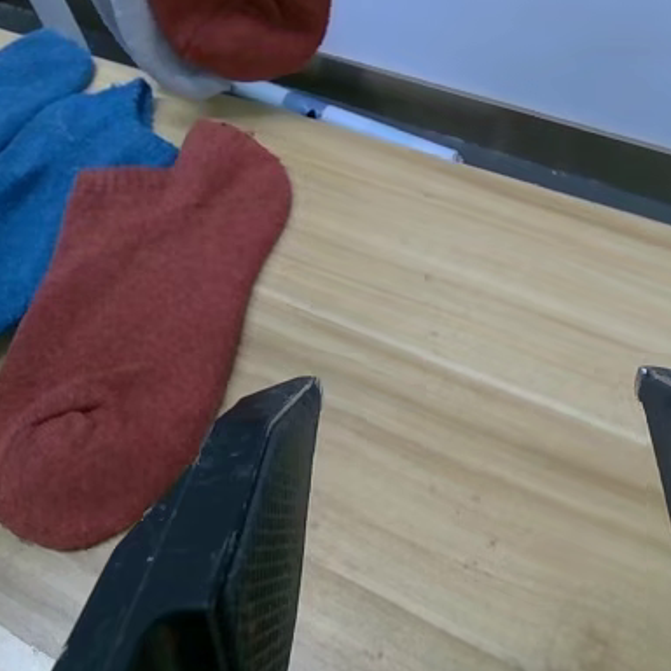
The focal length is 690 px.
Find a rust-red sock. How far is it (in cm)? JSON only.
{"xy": [117, 364], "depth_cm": 24.0}
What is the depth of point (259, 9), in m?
0.319
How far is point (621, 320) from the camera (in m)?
0.254
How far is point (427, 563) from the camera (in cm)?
20.3
